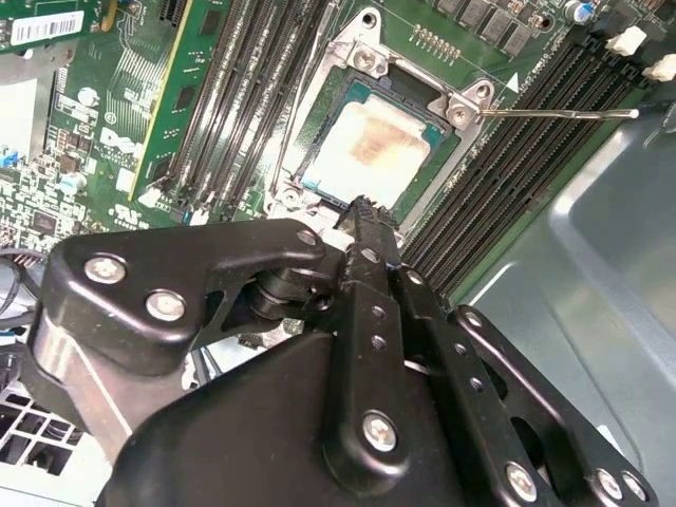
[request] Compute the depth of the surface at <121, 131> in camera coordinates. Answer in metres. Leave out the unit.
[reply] 0.190
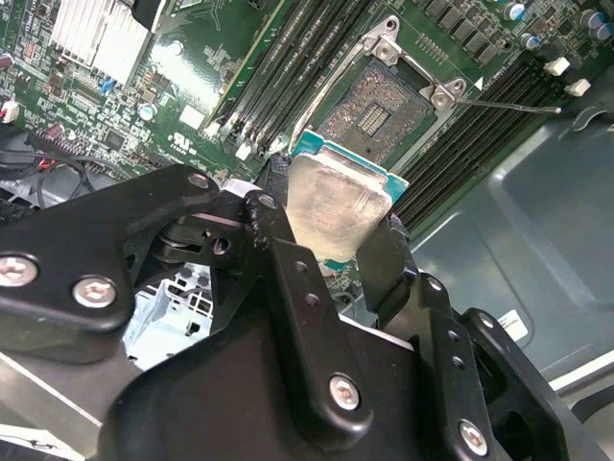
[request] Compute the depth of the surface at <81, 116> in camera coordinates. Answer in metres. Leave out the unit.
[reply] 0.246
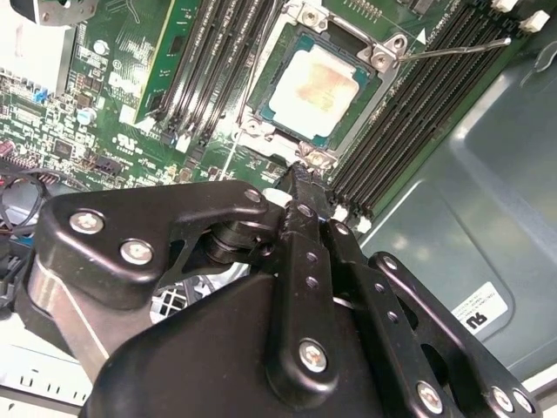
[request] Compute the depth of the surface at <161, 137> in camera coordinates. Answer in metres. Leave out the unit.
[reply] 0.228
